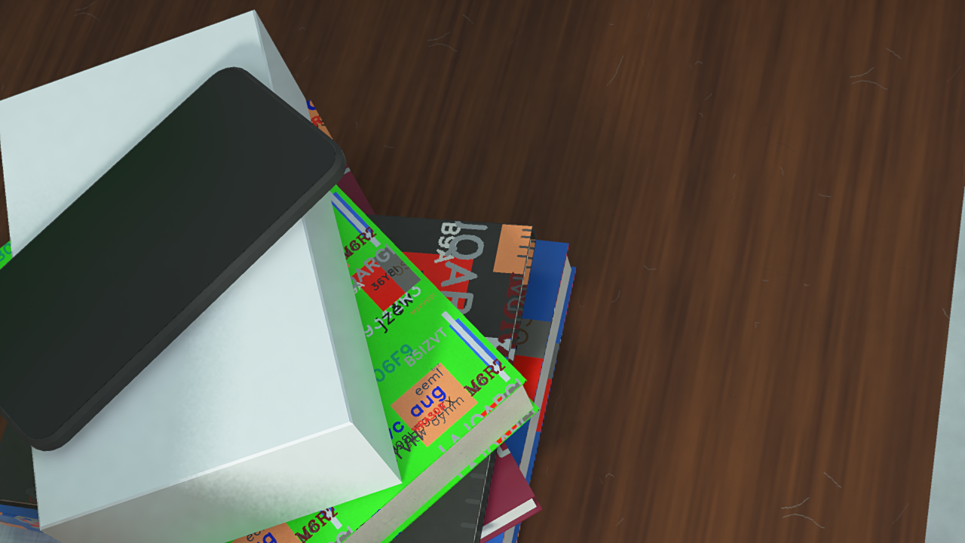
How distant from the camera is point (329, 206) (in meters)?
0.525

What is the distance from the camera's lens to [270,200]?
45.5cm

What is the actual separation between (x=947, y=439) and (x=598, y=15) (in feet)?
2.785

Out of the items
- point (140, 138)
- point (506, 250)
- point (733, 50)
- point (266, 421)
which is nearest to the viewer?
point (266, 421)

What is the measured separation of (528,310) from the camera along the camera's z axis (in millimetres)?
563

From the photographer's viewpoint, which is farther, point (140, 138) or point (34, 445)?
point (140, 138)

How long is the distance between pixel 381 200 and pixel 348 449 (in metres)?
0.220

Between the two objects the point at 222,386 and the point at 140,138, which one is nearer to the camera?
the point at 222,386

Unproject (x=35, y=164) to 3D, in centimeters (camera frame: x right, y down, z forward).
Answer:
(-16.8, -4.0, 49.4)

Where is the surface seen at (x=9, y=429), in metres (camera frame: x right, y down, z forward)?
(-0.200, 0.067, 0.554)

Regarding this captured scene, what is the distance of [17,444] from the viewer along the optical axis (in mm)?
550

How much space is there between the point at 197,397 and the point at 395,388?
84 mm

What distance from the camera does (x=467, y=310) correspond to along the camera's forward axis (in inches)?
21.08

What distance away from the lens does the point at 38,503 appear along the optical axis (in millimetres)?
429

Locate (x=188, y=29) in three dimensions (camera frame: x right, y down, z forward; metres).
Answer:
(-0.159, -0.131, 0.710)

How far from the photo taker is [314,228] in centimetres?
47.3

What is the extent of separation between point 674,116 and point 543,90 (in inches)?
2.62

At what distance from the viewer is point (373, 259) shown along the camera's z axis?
519 mm

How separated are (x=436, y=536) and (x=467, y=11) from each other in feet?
0.973

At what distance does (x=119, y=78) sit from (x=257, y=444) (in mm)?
168

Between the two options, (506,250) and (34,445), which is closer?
(34,445)

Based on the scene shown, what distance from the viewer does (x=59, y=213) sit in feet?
1.579

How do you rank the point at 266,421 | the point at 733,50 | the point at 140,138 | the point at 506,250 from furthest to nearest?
the point at 733,50 > the point at 506,250 > the point at 140,138 > the point at 266,421
